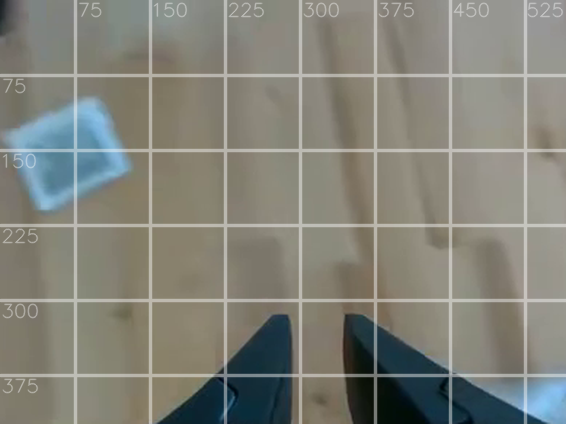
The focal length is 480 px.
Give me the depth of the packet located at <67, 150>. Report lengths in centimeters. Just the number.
28
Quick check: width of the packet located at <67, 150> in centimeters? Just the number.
6
